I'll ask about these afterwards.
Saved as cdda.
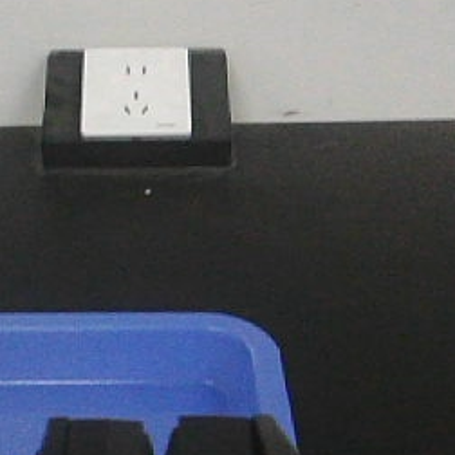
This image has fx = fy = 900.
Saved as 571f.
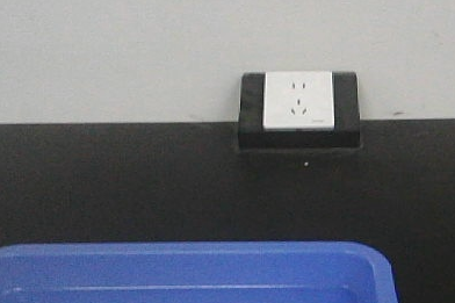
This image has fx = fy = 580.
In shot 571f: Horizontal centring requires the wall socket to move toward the left.
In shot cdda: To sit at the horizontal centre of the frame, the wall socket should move right.
